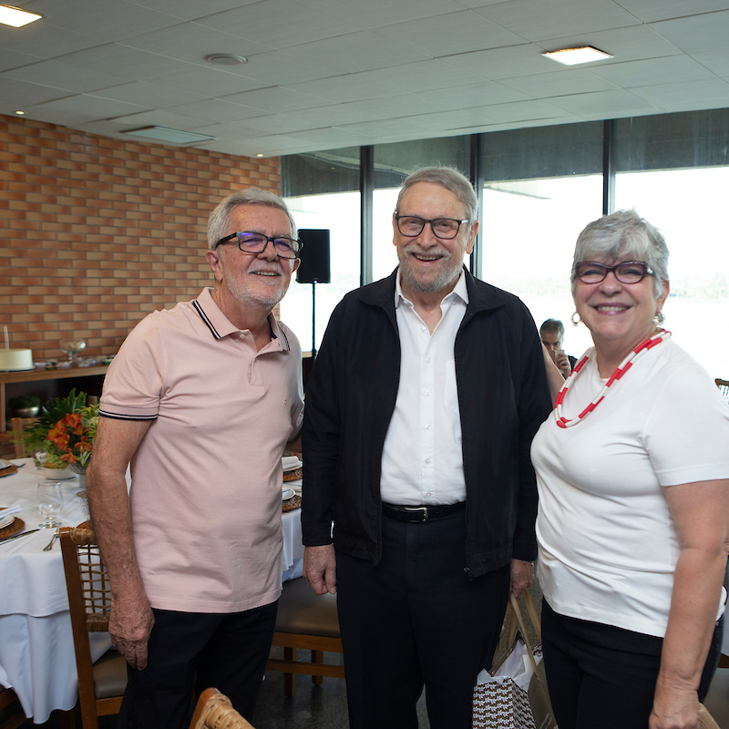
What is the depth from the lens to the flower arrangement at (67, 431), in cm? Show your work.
Opposite edges: (74, 388), (58, 467)
Real size across the view ≈ 30.4 cm
Size in the image = √((74 - 58)² + (467 - 388)²) = 81 px
Focal length ≈ 730 px
Distance = focal length · real size / size in the image = 730 · 30.4 / 81 = 274.0 cm
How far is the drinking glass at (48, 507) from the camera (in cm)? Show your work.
Opposite edges: (49, 480), (49, 528)
Real size across the view ≈ 18.4 cm
Size in the image = 528 - 480 = 48 px
Distance = focal length · real size / size in the image = 730 · 18.4 / 48 = 279.8 cm
